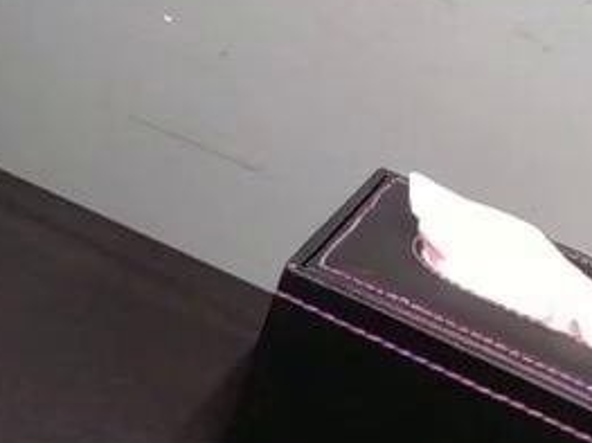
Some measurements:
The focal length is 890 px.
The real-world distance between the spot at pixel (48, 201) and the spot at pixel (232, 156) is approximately 27cm.
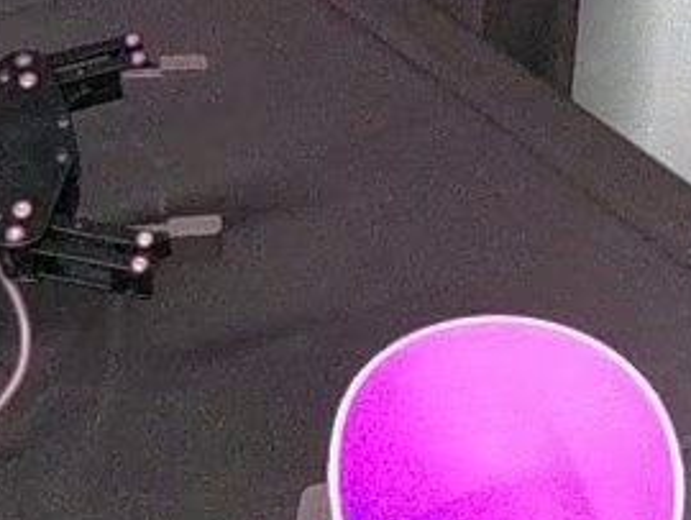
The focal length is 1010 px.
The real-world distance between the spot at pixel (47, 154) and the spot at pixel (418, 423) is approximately 23cm.
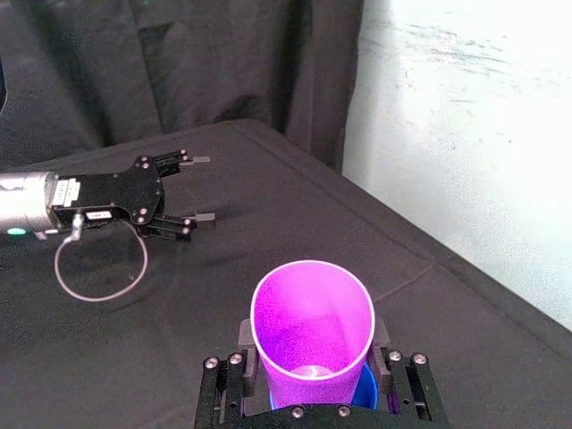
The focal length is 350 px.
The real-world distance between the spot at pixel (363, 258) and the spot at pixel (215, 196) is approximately 26cm.
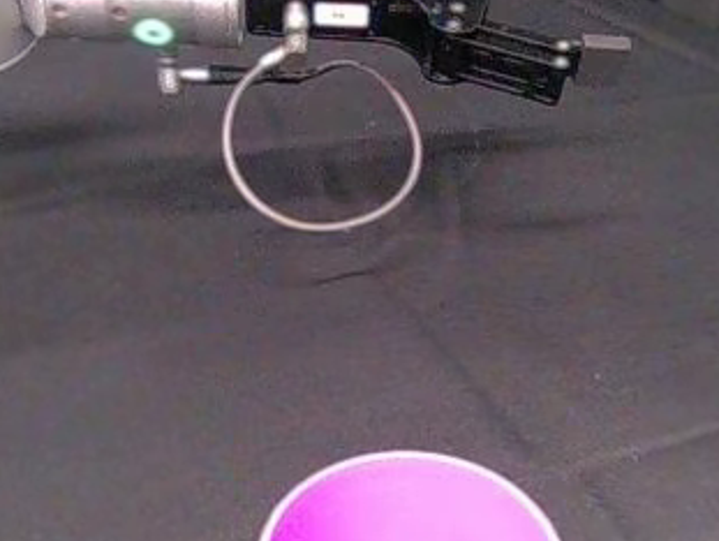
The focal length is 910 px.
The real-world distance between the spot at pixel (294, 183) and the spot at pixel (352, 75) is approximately 17cm.
